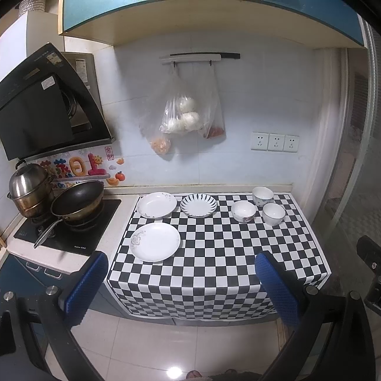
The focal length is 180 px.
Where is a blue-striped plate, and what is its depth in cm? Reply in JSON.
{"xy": [198, 205], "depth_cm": 87.8}
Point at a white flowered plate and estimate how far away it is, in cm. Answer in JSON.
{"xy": [155, 241], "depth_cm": 71.1}
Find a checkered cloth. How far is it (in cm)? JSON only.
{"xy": [209, 258], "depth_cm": 62.7}
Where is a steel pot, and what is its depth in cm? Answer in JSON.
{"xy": [28, 186], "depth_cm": 70.7}
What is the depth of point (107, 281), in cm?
57.2
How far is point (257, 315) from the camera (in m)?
0.67
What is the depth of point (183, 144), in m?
0.82
